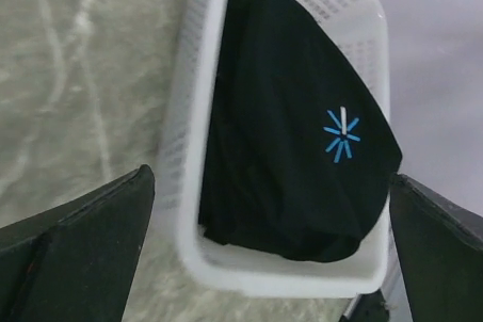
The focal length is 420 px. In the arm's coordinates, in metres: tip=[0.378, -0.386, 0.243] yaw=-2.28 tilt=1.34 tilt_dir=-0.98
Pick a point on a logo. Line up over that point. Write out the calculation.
Logo: at (341, 143)
Where the gripper would land: (35, 221)
Gap right in the image ≈ 0.211 m
Gap up in the image ≈ 0.087 m
Image right, in the arm's axes = (cos(yaw), sin(yaw)) = (cos(-2.28), sin(-2.28)) = (-0.651, -0.759)
Image up, in the arm's axes = (-sin(yaw), cos(yaw)) = (0.759, -0.651)
Move = gap right × image right + gap up × image up = 0.211 × (-0.651, -0.759) + 0.087 × (0.759, -0.651) = (-0.071, -0.217) m
Target = tip + move = (0.378, -0.386) + (-0.071, -0.217) = (0.307, -0.603) m
Distance to move = √((-0.071)² + (-0.217)²) = 0.228 m
Lined up before the move (within 0.02 m)? 0.228 ≥ 0.02, so no
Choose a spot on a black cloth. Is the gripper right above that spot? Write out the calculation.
Black cloth: at (295, 187)
Where the gripper would land: (35, 221)
Gap right in the image ≈ 0.157 m
Gap up in the image ≈ 0.038 m
Image right, in the arm's axes = (cos(yaw), sin(yaw)) = (cos(-2.28), sin(-2.28)) = (-0.651, -0.759)
Image up, in the arm's axes = (-sin(yaw), cos(yaw)) = (0.759, -0.651)
Move = gap right × image right + gap up × image up = 0.157 × (-0.651, -0.759) + 0.038 × (0.759, -0.651) = (-0.073, -0.144) m
Target = tip + move = (0.378, -0.386) + (-0.073, -0.144) = (0.305, -0.530) m
Distance to move = √((-0.073)² + (-0.144)²) = 0.161 m
Lined up (within 0.02 m)? 0.161 ≥ 0.02, so no
